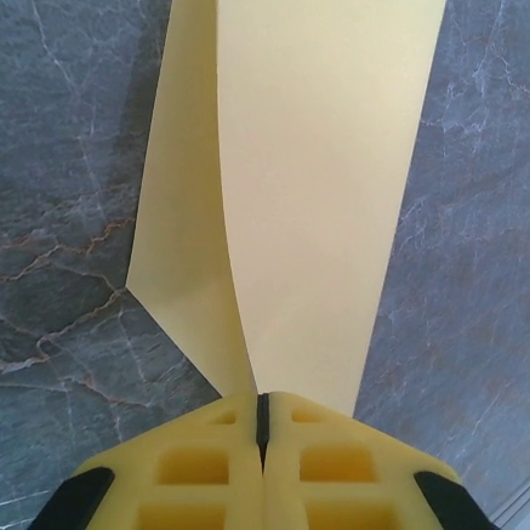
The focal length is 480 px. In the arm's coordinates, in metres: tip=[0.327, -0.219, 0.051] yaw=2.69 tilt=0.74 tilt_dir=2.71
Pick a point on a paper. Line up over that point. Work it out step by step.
Paper: pixel (301, 47)
Going straight down, the gripper lands at: (158, 331)
Error right in the image: about 0.047 m
Error up in the image: about 0.063 m
Image right, in the arm's axes = (cos(yaw), sin(yaw)) = (cos(2.69), sin(2.69)) = (-0.900, 0.436)
Image up, in the arm's axes = (-sin(yaw), cos(yaw)) = (-0.436, -0.900)
Move = error right * image right + error up * image up = 0.047 * (-0.900, 0.436) + 0.063 * (-0.436, -0.900) = (-0.070, -0.036) m
Target = tip + move = (0.327, -0.219) + (-0.070, -0.036) = (0.257, -0.255) m
Length of the move = sqrt((-0.070)^2 + (-0.036)^2) = 0.079 m
Lined up before moving (within 0.02 m)? 0.079 >= 0.02, so no
